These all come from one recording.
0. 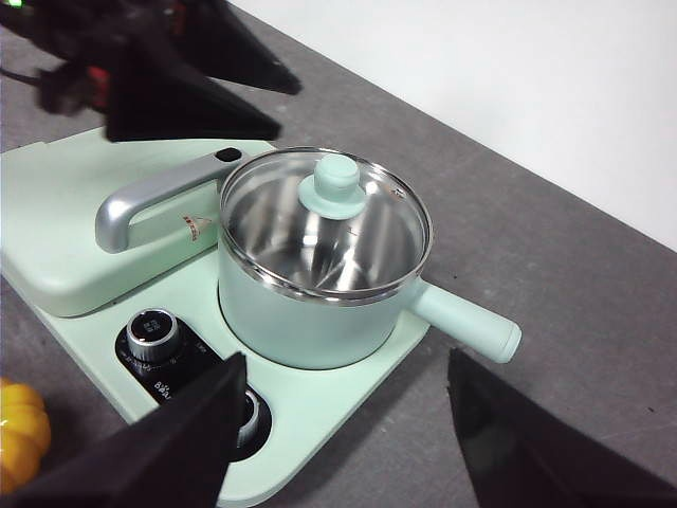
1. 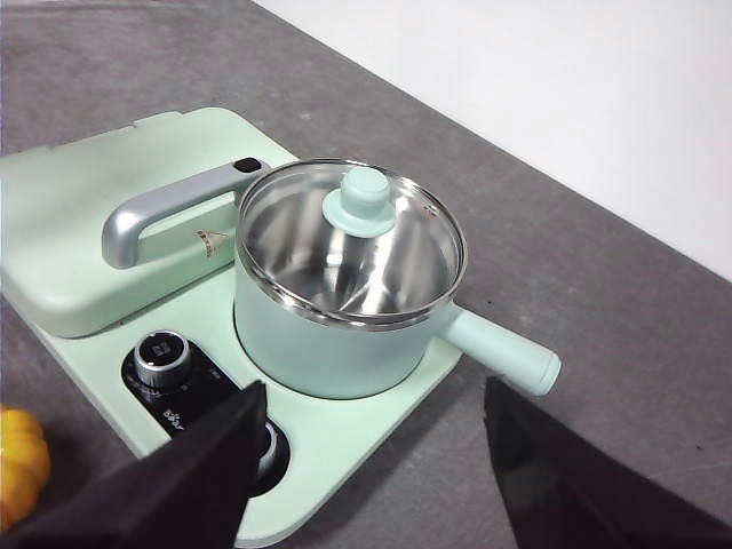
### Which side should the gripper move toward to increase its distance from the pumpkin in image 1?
Right

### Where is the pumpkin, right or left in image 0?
Left

